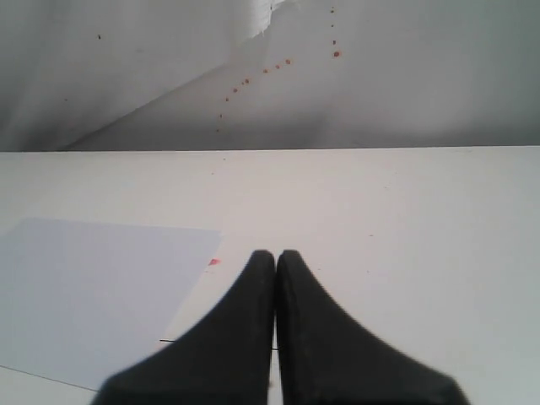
Question: Along the line the hand is pointing, how far ahead of the fingertips does the paper at [93, 293] lie? Use centimeters.
Answer: 27.2 cm along the approach axis.

Question: How far left/right must the TCP travel to sit in line with the paper at [93, 293]? Use centimeters.
Answer: Just about 18.2 cm left.

